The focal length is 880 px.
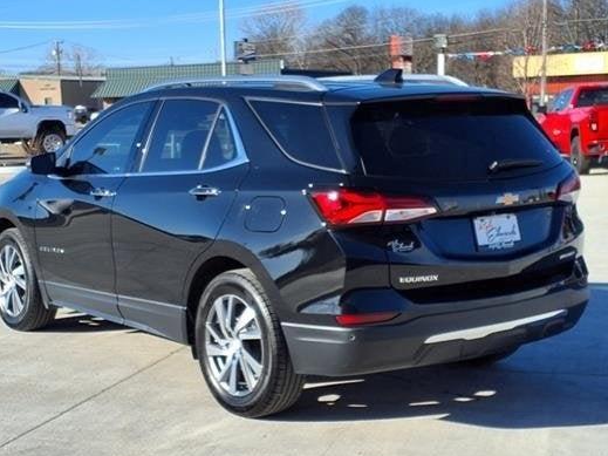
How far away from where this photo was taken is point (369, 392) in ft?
17.2

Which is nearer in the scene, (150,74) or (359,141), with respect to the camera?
(359,141)

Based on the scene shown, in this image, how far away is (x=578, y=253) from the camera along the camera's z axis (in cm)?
498

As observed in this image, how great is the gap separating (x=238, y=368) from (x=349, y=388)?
82cm

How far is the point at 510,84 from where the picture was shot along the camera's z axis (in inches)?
3020

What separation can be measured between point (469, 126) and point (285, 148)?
0.99 meters

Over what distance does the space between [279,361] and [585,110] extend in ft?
49.2

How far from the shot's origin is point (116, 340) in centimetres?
656

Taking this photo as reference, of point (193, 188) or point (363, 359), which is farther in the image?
point (193, 188)

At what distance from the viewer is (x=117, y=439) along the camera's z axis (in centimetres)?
464

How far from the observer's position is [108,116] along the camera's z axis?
6.04 m

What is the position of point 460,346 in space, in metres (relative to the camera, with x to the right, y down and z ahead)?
(0.77, 0.58, 4.37)

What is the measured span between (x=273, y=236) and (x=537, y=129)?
1.75 meters

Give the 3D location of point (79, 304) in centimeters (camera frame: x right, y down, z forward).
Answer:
(-156, 53, 608)

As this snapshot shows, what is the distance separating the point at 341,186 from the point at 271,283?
641 millimetres

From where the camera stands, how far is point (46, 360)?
6106mm

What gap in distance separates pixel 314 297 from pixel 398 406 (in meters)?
1.12

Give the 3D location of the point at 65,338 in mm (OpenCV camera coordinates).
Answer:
(-1819, 838, 6684)

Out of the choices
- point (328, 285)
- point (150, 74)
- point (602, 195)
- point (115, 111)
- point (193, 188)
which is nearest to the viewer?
point (328, 285)

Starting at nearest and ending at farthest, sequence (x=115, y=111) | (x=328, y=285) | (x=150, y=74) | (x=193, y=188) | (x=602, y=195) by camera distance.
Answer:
(x=328, y=285) < (x=193, y=188) < (x=115, y=111) < (x=602, y=195) < (x=150, y=74)

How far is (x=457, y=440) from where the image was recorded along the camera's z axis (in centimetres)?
445

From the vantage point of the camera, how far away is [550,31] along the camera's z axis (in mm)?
75330

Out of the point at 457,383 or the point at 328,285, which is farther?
the point at 457,383
